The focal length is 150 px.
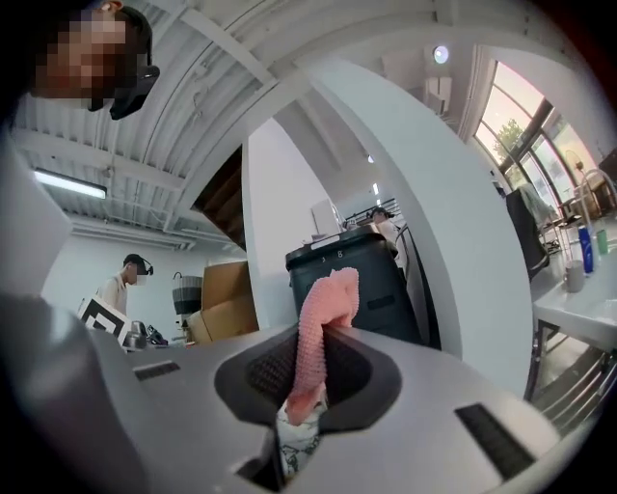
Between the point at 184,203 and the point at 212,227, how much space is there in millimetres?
889

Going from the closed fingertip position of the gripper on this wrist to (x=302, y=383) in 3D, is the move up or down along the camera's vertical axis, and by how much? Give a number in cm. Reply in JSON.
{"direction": "down", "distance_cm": 4.7}

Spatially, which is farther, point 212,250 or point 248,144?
point 212,250

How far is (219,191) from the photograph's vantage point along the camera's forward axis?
1.76 metres

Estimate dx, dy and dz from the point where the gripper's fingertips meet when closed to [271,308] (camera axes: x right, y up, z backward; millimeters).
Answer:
(-222, -273, -675)

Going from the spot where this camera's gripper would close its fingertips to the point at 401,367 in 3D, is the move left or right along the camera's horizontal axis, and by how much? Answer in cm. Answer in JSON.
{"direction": "right", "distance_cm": 4.4}

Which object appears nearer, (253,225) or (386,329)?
(386,329)

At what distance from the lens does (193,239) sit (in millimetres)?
2523

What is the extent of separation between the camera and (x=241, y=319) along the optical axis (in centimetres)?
80.6

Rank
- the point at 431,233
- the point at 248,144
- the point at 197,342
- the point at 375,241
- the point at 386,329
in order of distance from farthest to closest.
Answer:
the point at 248,144, the point at 197,342, the point at 375,241, the point at 386,329, the point at 431,233

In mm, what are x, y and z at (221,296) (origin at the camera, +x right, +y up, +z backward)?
(-520, -263, -740)

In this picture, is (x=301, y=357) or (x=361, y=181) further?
(x=361, y=181)

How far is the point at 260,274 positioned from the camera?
2.641 feet

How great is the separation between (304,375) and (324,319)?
0.05 m

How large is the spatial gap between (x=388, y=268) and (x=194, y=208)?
8.476 ft

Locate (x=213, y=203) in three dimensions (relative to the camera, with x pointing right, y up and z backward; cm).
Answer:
(-150.5, 73.7, -192.8)

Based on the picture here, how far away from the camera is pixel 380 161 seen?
43.6 cm

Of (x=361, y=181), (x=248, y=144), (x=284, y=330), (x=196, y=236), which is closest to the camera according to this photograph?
(x=284, y=330)

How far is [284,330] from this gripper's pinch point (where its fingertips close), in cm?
1.9

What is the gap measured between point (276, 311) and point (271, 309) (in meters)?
0.04

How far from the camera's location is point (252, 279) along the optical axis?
0.83 meters

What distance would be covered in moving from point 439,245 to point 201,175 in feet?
6.99

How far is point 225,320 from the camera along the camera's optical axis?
72.4 cm

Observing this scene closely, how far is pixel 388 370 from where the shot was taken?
4.6cm

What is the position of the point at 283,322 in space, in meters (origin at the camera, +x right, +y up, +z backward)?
(-0.166, -0.430, -0.814)

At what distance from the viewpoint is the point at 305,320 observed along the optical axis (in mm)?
97

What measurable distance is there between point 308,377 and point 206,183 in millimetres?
2173
